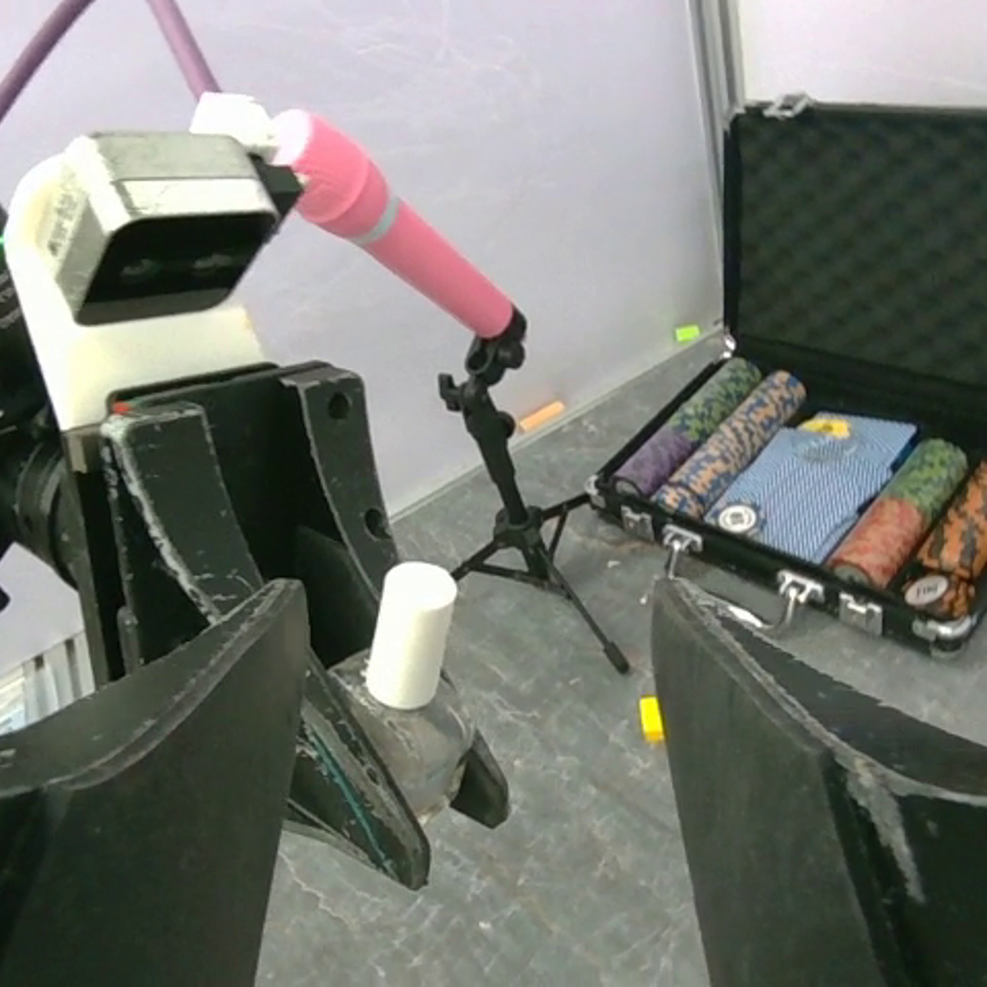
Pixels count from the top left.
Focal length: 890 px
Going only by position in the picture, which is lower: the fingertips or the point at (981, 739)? the point at (981, 739)
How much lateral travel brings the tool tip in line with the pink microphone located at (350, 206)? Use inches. 3in to the left
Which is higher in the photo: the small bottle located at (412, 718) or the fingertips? the fingertips
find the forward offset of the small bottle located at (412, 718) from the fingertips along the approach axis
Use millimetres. roughly 8mm
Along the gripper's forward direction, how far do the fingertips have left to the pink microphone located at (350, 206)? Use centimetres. roughly 30cm
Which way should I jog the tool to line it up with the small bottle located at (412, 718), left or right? left
